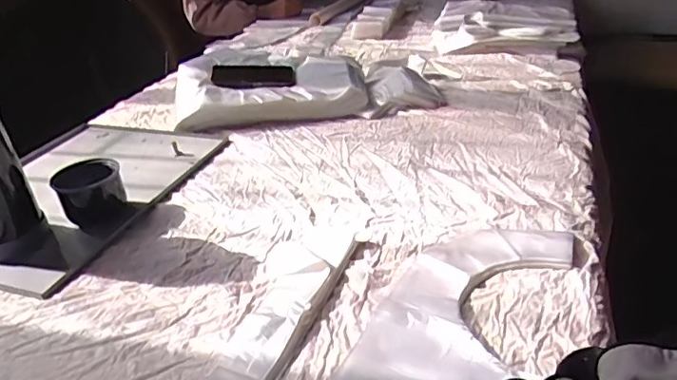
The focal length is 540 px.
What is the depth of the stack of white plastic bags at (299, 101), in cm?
110.5
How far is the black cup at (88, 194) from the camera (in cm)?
77.7
